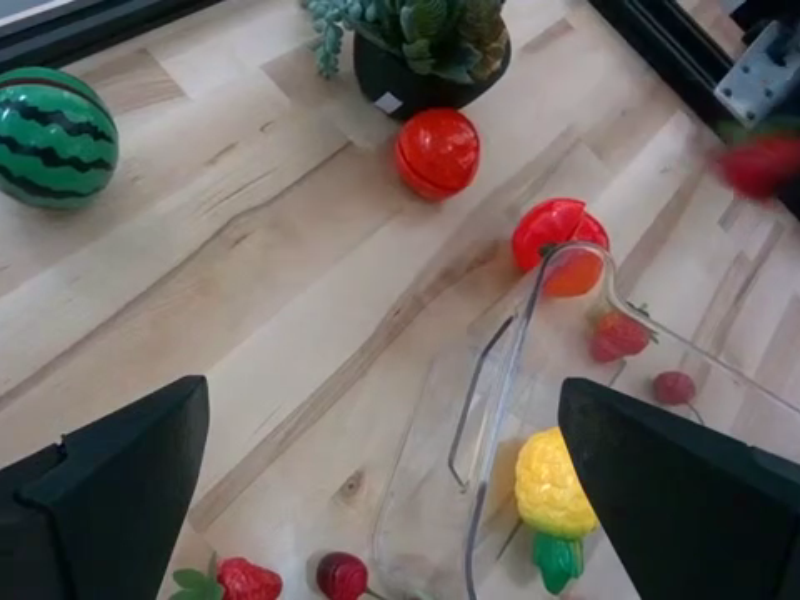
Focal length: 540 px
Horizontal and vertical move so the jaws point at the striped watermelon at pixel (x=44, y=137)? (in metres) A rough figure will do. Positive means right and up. (-0.14, +0.04)
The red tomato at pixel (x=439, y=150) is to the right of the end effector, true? Yep.
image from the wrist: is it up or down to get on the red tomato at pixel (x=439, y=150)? up
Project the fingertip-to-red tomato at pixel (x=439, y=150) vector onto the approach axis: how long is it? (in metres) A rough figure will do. 0.24
